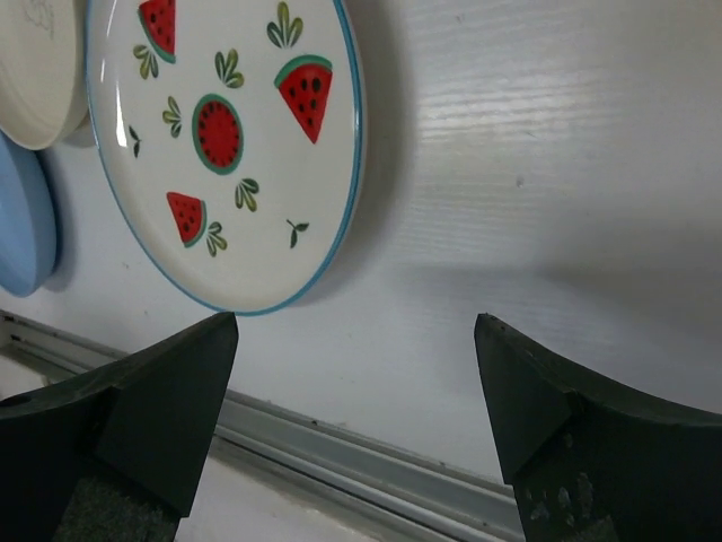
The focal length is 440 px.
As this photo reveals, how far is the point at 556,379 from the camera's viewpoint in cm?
8.8

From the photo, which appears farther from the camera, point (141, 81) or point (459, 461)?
point (141, 81)

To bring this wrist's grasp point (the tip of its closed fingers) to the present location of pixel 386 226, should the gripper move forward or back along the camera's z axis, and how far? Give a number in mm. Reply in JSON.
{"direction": "forward", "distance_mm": 50}

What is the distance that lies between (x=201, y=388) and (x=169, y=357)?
0.071 ft

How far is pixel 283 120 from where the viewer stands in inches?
8.45

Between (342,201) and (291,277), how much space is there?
56 mm

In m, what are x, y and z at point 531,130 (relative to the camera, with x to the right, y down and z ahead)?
(0.056, -0.048, 0.154)

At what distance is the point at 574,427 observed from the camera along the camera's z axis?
7.6 centimetres

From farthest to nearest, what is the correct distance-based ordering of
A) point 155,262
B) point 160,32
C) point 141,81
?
point 155,262, point 141,81, point 160,32

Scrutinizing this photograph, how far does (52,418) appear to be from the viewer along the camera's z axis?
6.6 cm

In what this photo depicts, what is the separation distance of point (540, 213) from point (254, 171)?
148mm

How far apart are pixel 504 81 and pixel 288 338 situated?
0.578 ft

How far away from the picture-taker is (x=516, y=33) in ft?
0.486

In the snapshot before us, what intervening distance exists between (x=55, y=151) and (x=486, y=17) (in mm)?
367

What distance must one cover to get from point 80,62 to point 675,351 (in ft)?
1.185

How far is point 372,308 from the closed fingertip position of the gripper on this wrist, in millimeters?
67

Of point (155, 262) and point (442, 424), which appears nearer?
point (442, 424)

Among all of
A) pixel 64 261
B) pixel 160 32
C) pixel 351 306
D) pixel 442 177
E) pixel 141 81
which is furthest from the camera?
pixel 64 261

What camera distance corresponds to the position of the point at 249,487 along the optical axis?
318mm

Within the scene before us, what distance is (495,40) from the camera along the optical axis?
15.2cm

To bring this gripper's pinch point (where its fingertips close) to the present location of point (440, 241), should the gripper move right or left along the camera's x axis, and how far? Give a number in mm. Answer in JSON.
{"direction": "right", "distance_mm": 35}

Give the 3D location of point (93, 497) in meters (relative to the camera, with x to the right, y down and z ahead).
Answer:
(-0.047, 0.039, 0.074)

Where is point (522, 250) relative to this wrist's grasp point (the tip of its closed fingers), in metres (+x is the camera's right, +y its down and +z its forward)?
(0.063, -0.026, 0.018)

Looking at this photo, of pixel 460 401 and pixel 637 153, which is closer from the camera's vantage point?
pixel 637 153

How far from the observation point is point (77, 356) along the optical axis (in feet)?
1.551

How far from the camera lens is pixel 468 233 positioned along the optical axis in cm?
17.8

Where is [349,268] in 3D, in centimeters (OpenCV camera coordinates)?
(-1.1, 0.0, 21.8)
